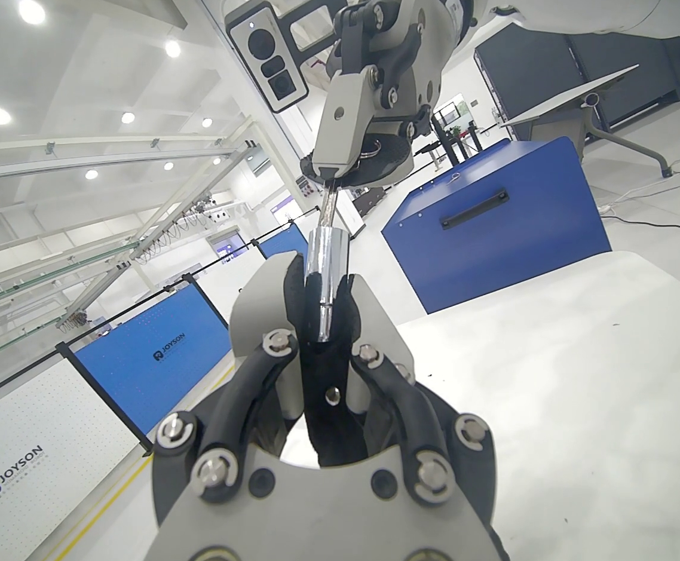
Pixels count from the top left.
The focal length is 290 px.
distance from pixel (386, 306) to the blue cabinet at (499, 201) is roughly 187 centimeters
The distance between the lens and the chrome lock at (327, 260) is 12 centimeters.
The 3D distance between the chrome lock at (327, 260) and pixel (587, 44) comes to 442 centimeters.
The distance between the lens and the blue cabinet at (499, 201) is 59 centimeters.
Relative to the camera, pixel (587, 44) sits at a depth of 277 centimeters.
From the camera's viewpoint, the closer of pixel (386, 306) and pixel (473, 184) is pixel (473, 184).
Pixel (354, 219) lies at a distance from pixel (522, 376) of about 607 centimeters.
